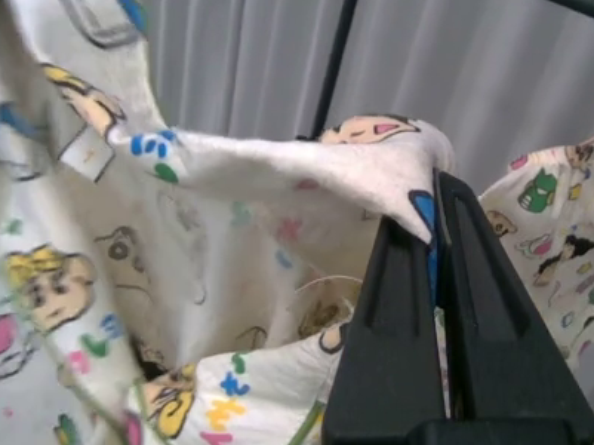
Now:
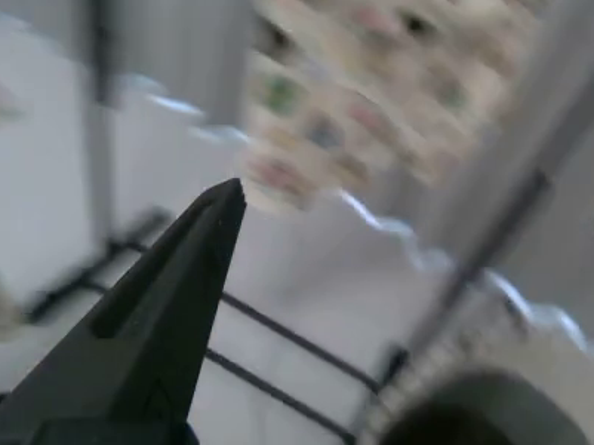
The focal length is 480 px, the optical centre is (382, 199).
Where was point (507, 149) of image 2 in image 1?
out of view
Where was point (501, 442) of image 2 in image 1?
out of view
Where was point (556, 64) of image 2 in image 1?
out of view
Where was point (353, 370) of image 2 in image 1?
out of view
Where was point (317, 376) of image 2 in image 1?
out of view
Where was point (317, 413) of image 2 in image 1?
out of view
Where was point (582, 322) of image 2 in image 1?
out of view
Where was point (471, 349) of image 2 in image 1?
out of view
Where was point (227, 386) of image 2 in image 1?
out of view
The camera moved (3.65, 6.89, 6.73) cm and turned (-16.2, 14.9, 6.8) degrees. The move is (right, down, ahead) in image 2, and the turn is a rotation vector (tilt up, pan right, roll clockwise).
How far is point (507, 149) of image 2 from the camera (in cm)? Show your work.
Same point in image 1: out of view, so can't triangulate
Estimated depth: about 125.6 cm
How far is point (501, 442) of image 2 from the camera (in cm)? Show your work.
Same point in image 1: out of view, so can't triangulate
Estimated depth: about 99.9 cm
